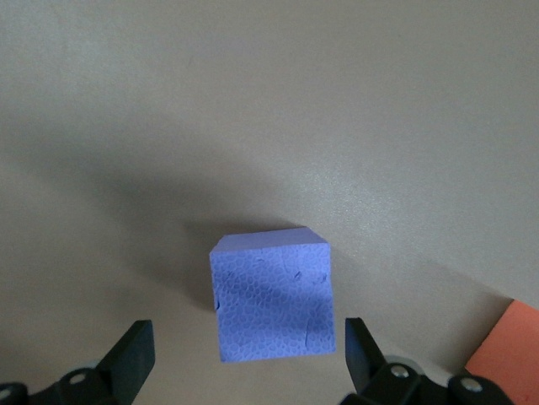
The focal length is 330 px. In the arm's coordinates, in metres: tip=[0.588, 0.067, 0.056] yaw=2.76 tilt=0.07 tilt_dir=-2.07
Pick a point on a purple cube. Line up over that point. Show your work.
Purple cube: at (273, 293)
Going straight down, the gripper lands at: (250, 320)
Error right in the picture ≈ 0.012 m
Error up in the picture ≈ 0.013 m
Picture right, in the arm's axes = (cos(yaw), sin(yaw)) = (cos(2.76), sin(2.76)) = (-0.928, 0.372)
Picture up, in the arm's axes = (-sin(yaw), cos(yaw)) = (-0.372, -0.928)
Move = error right × picture right + error up × picture up = 0.012 × (-0.928, 0.372) + 0.013 × (-0.372, -0.928) = (-0.016, -0.008) m
New position = tip + move = (0.588, 0.067) + (-0.016, -0.008) = (0.572, 0.059) m
Distance to move = √((-0.016)² + (-0.008)²) = 0.018 m
Lined up already (within 0.02 m)? 0.018 < 0.02, so yes
